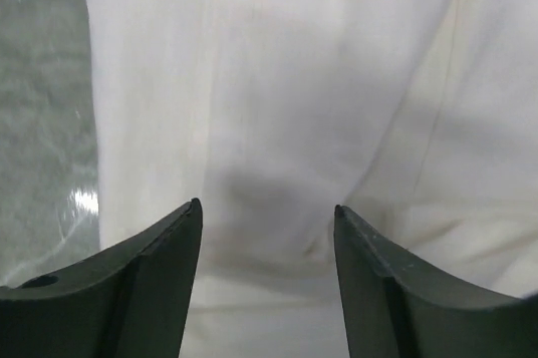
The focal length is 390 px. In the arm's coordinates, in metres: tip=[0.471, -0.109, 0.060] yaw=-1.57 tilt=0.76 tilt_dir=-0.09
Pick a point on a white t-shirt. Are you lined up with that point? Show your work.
White t-shirt: at (314, 73)
Going straight down, the gripper lands at: (263, 190)
Offset right in the image: about 0.024 m
Offset up in the image: about 0.056 m
Image right, in the arm's axes = (cos(yaw), sin(yaw)) = (cos(-1.57), sin(-1.57)) = (0.001, -1.000)
Image up, in the arm's axes = (-sin(yaw), cos(yaw)) = (1.000, 0.001)
Move = offset right * image right + offset up * image up = 0.024 * (0.001, -1.000) + 0.056 * (1.000, 0.001) = (0.056, -0.024) m
New position = tip + move = (0.471, -0.109) + (0.056, -0.024) = (0.527, -0.133) m
Distance to move = sqrt(0.056^2 + (-0.024)^2) = 0.061 m
Lined up (within 0.02 m)? 0.061 >= 0.02, so no
